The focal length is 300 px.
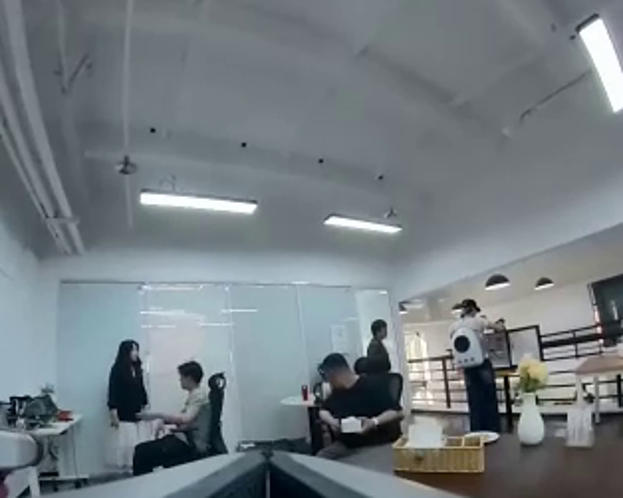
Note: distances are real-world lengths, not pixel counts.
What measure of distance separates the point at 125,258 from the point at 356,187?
3274 mm

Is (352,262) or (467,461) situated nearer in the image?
(467,461)

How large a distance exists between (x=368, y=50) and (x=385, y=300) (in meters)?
3.974

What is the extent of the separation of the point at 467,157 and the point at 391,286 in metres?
2.595

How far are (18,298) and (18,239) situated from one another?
610 mm

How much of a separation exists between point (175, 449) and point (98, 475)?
154.7 cm

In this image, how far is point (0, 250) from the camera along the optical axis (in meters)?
1.849

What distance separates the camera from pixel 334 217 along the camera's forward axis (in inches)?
143.39

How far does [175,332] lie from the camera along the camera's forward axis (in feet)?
10.984

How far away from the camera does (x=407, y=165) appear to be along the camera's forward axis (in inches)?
169.38

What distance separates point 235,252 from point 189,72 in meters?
2.389

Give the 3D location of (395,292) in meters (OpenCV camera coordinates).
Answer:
(1.607, 0.793, 5.589)

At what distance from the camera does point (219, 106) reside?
2.940 m

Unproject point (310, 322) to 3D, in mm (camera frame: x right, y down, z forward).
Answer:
(-5, 1090, 4377)

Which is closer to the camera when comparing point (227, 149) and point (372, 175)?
point (227, 149)

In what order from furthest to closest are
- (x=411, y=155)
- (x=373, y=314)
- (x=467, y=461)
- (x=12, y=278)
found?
1. (x=373, y=314)
2. (x=411, y=155)
3. (x=12, y=278)
4. (x=467, y=461)

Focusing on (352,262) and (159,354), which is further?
(352,262)

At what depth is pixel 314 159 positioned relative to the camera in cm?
399.8

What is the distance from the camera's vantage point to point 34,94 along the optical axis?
4.057 ft

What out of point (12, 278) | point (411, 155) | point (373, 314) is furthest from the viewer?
point (373, 314)

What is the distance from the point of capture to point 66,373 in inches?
96.95

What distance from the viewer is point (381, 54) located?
266.9 centimetres

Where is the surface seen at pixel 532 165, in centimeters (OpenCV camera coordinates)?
(299.4, -122.5, 370.6)
